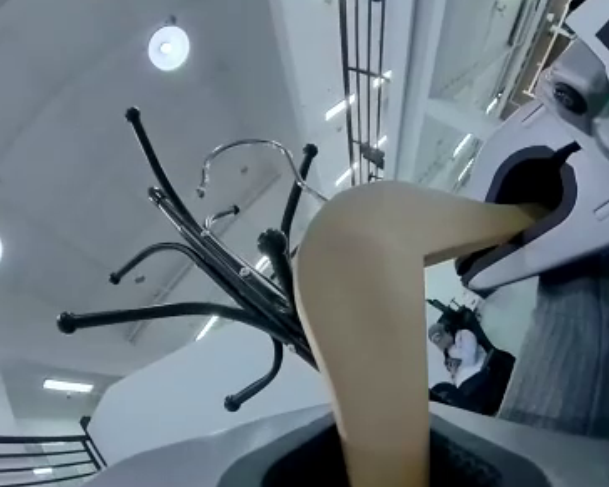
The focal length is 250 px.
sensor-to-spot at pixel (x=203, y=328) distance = 6.79 m
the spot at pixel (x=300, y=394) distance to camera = 2.05 m
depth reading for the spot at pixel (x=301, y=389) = 2.08 m
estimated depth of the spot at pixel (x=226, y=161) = 5.60 m
